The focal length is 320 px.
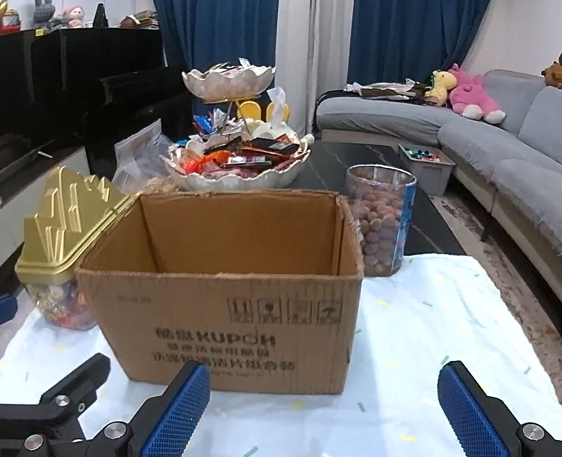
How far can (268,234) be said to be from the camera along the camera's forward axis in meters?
0.36

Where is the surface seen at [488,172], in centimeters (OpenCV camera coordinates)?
(87.0, -27.0, 116.7)

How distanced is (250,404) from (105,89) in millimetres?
1726

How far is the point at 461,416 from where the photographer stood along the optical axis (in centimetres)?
7.8

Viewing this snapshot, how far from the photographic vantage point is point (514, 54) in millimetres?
1889

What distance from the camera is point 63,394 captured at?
111mm

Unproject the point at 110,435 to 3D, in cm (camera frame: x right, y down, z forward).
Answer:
(-5.0, 5.5, 6.8)

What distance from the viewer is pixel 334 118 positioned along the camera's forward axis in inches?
73.25

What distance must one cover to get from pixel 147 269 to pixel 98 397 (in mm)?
162

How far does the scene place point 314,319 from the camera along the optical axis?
0.23m

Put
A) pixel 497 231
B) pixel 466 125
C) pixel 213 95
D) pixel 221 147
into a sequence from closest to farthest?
pixel 213 95, pixel 221 147, pixel 497 231, pixel 466 125

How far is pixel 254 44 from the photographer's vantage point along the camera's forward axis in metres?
2.27

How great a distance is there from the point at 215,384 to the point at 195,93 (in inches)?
21.74

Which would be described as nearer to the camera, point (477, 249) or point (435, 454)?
point (435, 454)

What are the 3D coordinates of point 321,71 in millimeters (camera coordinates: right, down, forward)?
(293, -1304, 2439)

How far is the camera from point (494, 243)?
124.6cm

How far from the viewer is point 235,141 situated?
0.67 meters

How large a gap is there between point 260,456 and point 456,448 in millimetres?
183

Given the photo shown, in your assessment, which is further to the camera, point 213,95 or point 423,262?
point 213,95

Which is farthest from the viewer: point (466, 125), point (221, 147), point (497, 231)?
point (466, 125)

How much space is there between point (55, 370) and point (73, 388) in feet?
0.92

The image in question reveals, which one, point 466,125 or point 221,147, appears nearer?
point 221,147

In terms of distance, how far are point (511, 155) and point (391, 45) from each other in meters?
1.65
